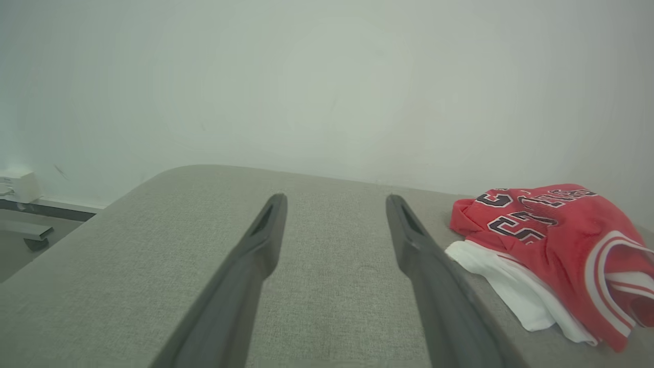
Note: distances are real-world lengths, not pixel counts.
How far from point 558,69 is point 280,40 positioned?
654 mm

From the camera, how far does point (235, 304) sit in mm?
63

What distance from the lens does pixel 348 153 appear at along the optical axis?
0.65m

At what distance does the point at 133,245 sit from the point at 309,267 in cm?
20.5

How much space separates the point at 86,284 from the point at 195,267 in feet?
0.33

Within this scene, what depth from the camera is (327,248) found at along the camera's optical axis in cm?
29.6

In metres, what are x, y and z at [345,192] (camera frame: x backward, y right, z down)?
(-0.435, 0.033, -0.004)

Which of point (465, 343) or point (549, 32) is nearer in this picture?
point (465, 343)

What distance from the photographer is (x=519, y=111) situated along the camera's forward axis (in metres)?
0.60

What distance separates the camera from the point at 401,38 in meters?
0.54

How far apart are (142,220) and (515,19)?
0.80 m

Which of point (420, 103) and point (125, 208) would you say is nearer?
point (125, 208)

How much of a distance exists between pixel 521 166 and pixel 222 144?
810mm

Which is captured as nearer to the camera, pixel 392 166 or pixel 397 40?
pixel 397 40

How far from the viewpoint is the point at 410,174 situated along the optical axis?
676mm

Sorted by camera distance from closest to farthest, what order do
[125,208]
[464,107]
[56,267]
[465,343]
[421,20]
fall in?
[465,343] < [56,267] < [125,208] < [421,20] < [464,107]

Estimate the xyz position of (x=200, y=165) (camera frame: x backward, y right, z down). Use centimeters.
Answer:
(-52.0, -26.9, -6.1)

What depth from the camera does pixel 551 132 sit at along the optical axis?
61.8cm

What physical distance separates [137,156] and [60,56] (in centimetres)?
28.7

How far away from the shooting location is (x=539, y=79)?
56.5 cm

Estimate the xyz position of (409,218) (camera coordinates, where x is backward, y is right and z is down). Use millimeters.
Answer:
(-93, 31, 9)

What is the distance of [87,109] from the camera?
0.61 meters

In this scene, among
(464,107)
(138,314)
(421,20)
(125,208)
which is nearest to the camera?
(138,314)
